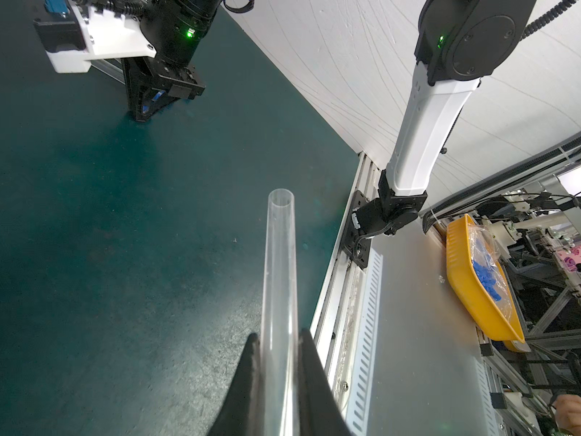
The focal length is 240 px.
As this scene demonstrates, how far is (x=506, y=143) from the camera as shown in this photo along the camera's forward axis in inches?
26.08

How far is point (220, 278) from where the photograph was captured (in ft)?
0.993

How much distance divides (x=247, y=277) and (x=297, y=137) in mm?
353

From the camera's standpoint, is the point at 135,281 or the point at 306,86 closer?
the point at 135,281

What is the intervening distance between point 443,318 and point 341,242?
0.341 metres

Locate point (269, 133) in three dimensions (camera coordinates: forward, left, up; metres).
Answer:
(0.507, 0.045, 0.166)

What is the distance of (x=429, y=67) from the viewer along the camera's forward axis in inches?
11.43

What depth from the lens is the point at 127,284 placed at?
0.237m

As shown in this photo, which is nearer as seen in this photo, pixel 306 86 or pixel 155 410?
pixel 155 410

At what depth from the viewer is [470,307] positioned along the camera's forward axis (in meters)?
0.696

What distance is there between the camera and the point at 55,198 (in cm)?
22.6

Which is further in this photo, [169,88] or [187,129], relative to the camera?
[187,129]

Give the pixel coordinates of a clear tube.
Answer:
(279,265)

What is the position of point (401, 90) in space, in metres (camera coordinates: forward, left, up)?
(0.659, -0.291, 0.317)

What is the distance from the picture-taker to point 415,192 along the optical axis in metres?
0.421

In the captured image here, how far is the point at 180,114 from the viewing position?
0.376m

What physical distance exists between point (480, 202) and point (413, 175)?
483mm

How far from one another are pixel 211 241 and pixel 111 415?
0.581 feet
